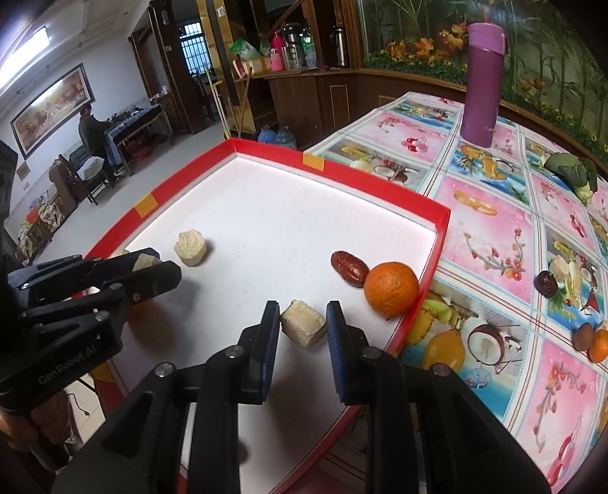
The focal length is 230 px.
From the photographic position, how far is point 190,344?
0.133 meters

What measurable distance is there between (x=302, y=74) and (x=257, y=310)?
144.6 cm

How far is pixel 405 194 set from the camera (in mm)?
177

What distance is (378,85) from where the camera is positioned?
1.039 meters

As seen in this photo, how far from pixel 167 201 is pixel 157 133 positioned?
155.54 inches

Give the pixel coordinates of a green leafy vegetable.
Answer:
(570, 169)

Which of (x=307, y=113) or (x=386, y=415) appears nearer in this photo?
(x=386, y=415)

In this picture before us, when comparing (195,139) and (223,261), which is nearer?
(223,261)

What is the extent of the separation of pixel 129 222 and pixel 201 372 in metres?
0.209

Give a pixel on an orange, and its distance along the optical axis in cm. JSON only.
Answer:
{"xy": [391, 289], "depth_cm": 11.9}

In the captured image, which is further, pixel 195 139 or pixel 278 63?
pixel 195 139

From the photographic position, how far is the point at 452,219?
18.8 centimetres

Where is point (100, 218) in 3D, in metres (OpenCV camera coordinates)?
(-2.267, -0.326, 1.868)

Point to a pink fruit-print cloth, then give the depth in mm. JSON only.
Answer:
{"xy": [490, 228], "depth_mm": 174}

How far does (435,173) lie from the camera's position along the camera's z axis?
23.8 centimetres

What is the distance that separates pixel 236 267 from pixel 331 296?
0.073 meters

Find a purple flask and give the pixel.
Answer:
[483, 83]

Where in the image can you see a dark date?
(545, 285)

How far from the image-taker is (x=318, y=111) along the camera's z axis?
1.271m

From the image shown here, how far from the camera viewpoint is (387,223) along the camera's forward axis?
0.186 meters

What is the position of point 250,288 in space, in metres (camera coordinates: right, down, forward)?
(-0.037, 0.029, 0.157)

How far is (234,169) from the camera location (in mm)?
263

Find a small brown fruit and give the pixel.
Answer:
(583,336)
